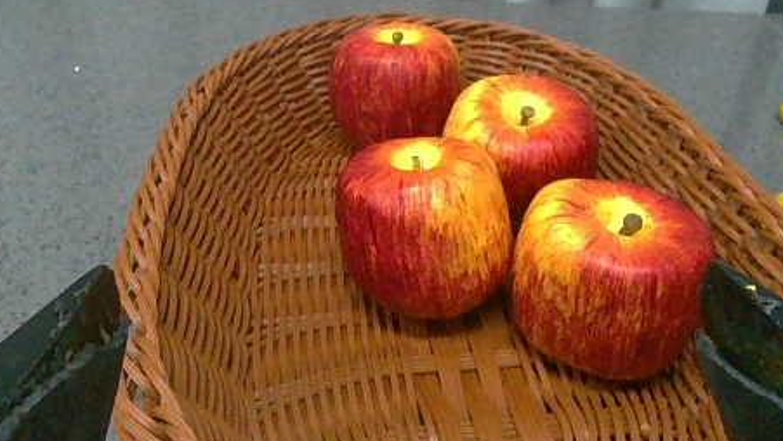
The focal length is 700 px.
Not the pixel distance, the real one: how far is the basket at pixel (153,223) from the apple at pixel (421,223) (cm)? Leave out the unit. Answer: 9.5
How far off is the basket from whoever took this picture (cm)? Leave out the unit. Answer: 24.3
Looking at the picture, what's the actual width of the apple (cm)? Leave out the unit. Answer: 6.5
